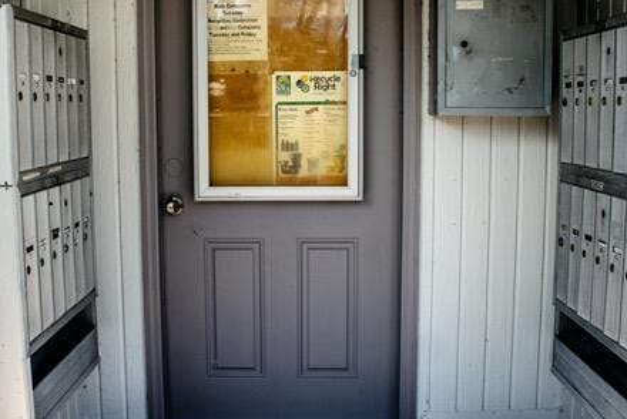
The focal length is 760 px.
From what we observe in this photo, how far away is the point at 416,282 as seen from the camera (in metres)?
3.25

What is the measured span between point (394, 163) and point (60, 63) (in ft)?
4.68

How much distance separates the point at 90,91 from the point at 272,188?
87 centimetres

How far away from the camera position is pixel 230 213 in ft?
10.7

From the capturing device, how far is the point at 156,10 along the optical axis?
316 cm

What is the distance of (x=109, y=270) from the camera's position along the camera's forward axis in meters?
3.21

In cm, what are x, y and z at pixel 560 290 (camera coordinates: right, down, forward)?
(93, 30, 295)

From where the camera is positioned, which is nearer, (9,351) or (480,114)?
(9,351)

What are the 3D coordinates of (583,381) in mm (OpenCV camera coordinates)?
(949, 604, 2762)

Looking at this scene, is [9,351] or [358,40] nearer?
[9,351]

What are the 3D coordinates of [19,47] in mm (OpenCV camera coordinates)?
(-890, -489, 2229)

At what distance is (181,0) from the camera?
10.4ft

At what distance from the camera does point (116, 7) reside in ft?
10.1

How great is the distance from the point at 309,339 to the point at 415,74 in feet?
4.03

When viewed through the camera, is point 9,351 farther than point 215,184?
No

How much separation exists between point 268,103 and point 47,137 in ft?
3.25

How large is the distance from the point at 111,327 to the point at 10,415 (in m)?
0.93

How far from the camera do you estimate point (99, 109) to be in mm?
3135

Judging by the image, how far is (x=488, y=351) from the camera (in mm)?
3322

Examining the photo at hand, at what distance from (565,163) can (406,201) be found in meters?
0.65

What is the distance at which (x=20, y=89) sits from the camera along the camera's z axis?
225 centimetres
